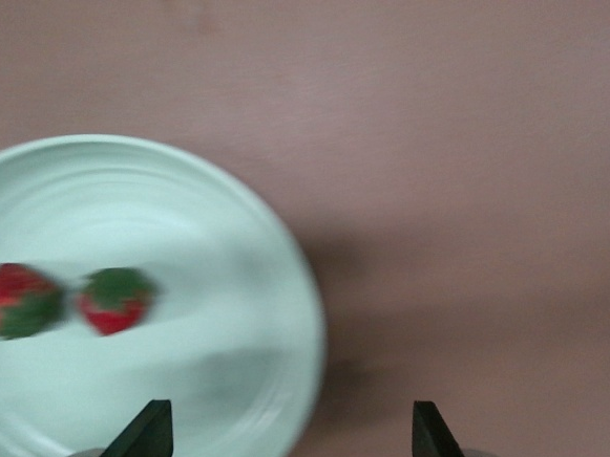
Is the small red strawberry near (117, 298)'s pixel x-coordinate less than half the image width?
Yes
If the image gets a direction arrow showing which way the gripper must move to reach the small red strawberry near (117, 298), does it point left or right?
Left
